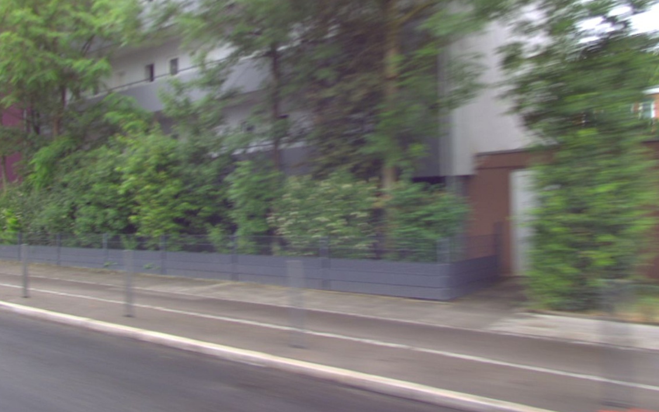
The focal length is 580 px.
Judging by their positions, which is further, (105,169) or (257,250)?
(105,169)

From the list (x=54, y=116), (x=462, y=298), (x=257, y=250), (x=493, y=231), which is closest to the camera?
(x=462, y=298)

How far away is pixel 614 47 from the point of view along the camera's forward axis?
891 centimetres

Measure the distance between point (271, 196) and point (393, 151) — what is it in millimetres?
3179

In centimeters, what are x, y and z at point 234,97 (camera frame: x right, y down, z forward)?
(-258, -285, 1551)

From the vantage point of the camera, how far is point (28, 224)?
18778 mm

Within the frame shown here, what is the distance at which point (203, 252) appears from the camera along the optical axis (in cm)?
1601

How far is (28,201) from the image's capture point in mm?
18753

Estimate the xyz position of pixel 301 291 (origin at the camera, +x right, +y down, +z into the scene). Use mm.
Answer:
(-585, 1654, 11673)

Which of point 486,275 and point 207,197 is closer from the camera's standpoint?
point 486,275

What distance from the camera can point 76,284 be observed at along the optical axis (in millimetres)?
13189

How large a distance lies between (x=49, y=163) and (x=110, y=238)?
3998 mm

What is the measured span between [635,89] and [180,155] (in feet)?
32.9

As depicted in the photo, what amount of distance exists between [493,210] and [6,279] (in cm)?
1176

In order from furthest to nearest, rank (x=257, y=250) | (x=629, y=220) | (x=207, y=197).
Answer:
(x=207, y=197)
(x=257, y=250)
(x=629, y=220)

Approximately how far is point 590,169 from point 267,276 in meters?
6.49

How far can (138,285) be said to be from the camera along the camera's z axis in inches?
508

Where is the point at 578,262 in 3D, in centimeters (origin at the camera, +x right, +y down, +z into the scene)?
(358, 79, 886)

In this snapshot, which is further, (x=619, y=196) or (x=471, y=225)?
(x=471, y=225)

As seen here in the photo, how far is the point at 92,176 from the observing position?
1598cm

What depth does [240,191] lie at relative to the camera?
14.4 meters

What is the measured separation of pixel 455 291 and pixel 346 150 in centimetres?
331

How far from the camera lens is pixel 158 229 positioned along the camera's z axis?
14.8 metres
